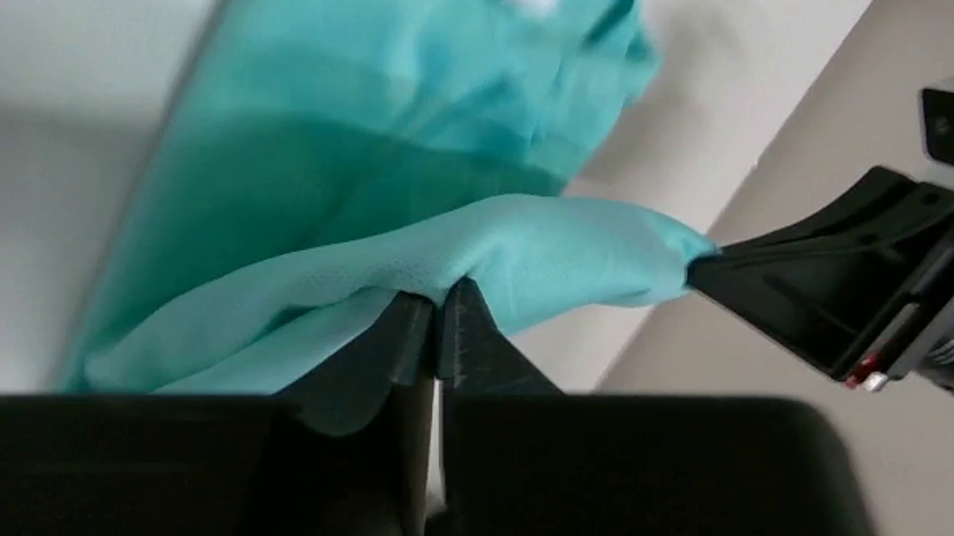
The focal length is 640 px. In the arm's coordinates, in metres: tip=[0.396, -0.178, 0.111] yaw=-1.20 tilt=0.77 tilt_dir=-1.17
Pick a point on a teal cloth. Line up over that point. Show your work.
Teal cloth: at (447, 130)
Where the gripper would land: (244, 112)
Offset right in the image ≈ 0.078 m
Offset up in the image ≈ -0.052 m
Image right, in the arm's axes = (cos(yaw), sin(yaw)) = (cos(-1.20), sin(-1.20)) = (0.362, -0.932)
Image up, in the arm's axes = (-sin(yaw), cos(yaw)) = (0.932, 0.362)
Move = offset right × image right + offset up × image up = 0.078 × (0.362, -0.932) + (-0.052) × (0.932, 0.362) = (-0.020, -0.092) m
Target = tip + move = (0.396, -0.178) + (-0.020, -0.092) = (0.376, -0.270) m
Distance to move = √((-0.020)² + (-0.092)²) = 0.094 m
Lined up already (within 0.02 m)? 0.094 ≥ 0.02, so no
